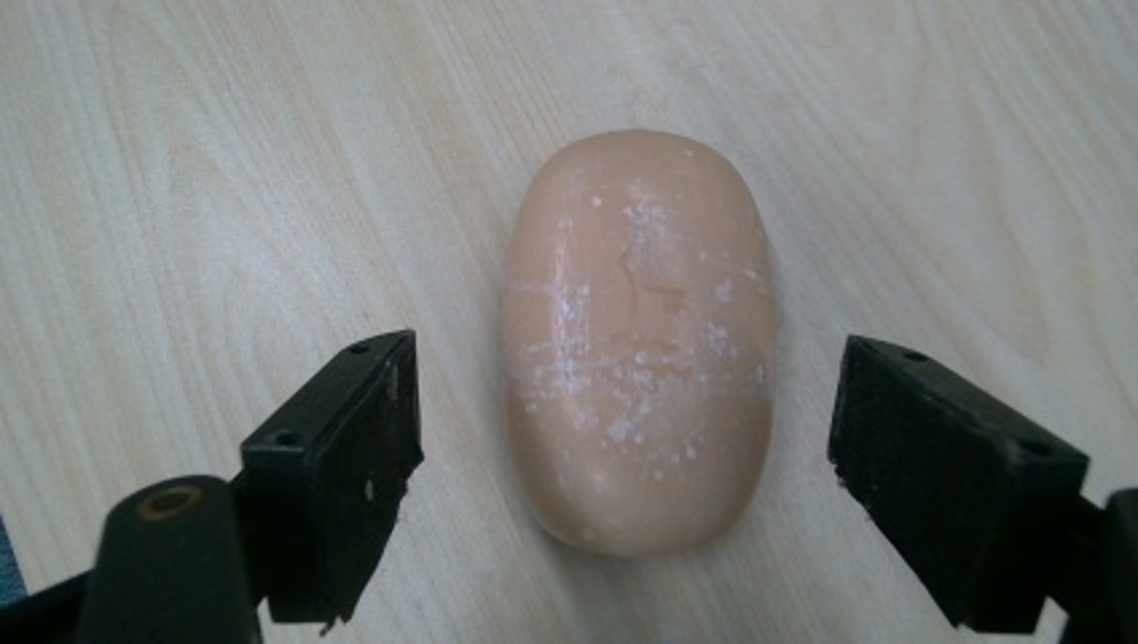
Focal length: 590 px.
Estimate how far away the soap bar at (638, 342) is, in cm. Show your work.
Actual size: about 8.9 cm
Edge pixels: (638, 132), (638, 554)
Size in pixels = 554 - 132 = 422 px
Distance from the camera = focal length * actual size / size in pixels = 590 * 8.9 / 422 = 12.4 cm
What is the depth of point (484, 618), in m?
0.133
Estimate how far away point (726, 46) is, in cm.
15.3
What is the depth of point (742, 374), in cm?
11.7
